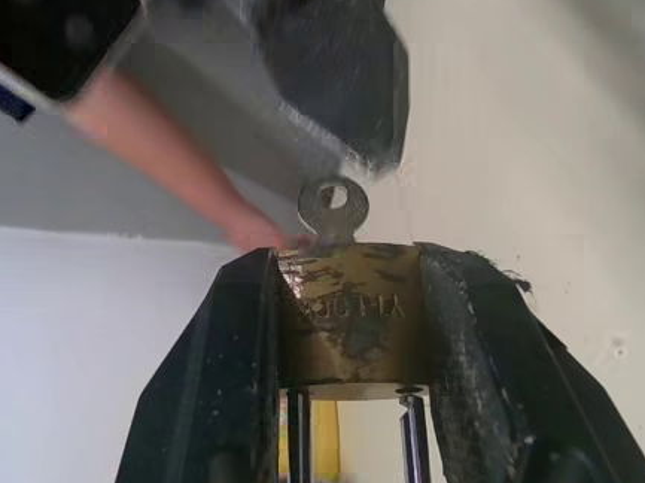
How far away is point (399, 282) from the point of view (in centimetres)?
9.5

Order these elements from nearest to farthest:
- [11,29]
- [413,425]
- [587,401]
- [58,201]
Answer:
[587,401] → [413,425] → [11,29] → [58,201]

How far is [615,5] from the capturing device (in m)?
0.230

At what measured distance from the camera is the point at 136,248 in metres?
0.889

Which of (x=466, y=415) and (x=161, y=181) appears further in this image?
(x=161, y=181)

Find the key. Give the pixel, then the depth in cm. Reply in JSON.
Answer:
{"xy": [332, 210], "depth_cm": 11.7}

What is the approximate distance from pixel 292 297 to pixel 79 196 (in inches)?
31.65

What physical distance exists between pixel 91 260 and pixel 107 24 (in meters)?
0.764

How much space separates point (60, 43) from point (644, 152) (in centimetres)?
19.8

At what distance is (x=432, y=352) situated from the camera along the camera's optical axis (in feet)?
0.297

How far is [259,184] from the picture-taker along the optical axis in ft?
2.698

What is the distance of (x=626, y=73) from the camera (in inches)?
8.82

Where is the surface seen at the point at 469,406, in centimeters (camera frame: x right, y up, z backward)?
(1.8, -2.0, -7.3)

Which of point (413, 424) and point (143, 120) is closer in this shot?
point (413, 424)

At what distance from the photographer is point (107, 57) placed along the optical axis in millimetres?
170

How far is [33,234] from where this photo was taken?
0.857 meters

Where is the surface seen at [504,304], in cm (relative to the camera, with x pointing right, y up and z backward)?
(2.3, -0.8, -7.6)

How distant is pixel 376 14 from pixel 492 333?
73mm

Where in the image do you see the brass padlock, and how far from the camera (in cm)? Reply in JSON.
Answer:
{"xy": [350, 319], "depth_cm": 9.2}
